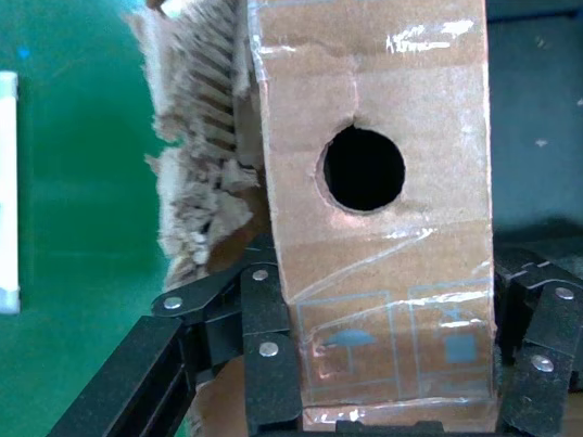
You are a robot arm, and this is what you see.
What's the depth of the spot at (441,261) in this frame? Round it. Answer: About 11 cm
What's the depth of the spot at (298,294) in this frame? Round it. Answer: About 11 cm
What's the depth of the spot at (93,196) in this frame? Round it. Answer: About 38 cm
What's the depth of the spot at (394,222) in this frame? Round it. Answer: About 11 cm
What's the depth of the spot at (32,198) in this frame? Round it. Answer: About 40 cm
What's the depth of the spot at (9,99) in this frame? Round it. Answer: About 38 cm
